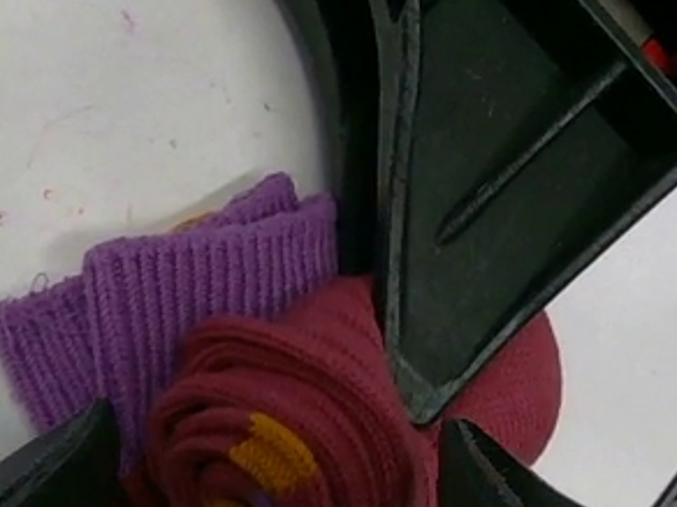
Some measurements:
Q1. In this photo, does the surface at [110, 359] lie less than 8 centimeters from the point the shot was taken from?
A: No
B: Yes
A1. A: No

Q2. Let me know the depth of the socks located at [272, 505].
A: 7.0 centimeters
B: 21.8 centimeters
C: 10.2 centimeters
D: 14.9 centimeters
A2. D: 14.9 centimeters

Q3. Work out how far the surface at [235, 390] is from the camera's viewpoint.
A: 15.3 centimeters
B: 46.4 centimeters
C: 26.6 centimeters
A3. A: 15.3 centimeters

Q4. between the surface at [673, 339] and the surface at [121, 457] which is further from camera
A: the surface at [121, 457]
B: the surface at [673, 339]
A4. B: the surface at [673, 339]

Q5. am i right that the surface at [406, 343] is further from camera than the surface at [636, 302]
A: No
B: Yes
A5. A: No

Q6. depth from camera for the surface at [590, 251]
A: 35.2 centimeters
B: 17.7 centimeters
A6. B: 17.7 centimeters

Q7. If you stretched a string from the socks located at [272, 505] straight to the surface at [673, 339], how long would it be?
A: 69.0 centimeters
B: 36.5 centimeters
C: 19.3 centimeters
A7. C: 19.3 centimeters

